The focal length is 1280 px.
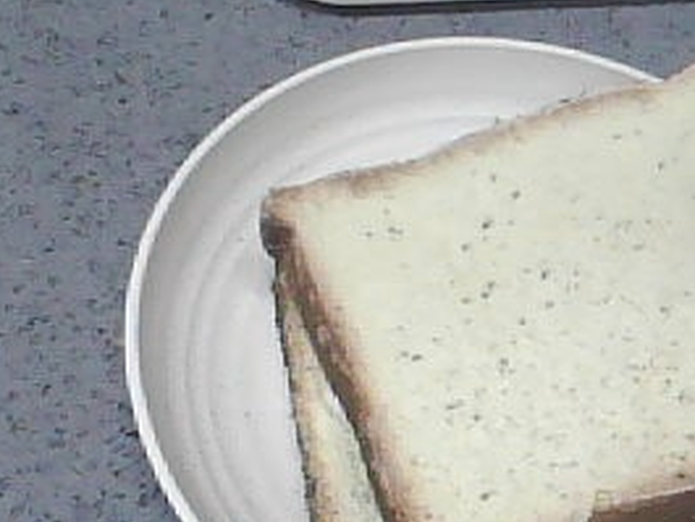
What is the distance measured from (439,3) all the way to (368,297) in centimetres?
14.0

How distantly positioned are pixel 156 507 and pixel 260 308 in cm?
6.0

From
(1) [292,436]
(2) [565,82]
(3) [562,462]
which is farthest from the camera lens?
(2) [565,82]

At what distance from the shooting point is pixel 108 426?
31.8cm

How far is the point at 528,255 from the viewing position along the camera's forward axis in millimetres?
315

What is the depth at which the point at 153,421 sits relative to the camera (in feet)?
0.961

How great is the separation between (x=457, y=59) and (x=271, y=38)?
0.064 m

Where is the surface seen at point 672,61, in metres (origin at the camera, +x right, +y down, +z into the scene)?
(0.106, -0.065, 0.415)

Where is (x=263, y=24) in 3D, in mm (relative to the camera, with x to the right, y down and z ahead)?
(-25, -72, 403)

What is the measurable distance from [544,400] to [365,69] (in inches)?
4.64

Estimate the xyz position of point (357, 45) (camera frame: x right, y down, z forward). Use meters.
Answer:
(0.004, -0.066, 0.402)

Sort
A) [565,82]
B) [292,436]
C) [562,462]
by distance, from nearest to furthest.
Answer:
[562,462], [292,436], [565,82]

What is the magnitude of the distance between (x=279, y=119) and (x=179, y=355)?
7.4 centimetres

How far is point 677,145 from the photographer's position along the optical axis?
32.8 centimetres

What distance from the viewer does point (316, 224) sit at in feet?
1.087

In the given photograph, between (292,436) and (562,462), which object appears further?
(292,436)

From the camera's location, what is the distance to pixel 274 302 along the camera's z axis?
33.9 centimetres

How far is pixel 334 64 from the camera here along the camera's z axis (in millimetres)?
359

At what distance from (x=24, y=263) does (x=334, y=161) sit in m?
0.087

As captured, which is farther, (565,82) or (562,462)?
(565,82)

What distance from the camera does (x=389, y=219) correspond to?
0.327 m

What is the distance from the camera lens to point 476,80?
37.1 centimetres
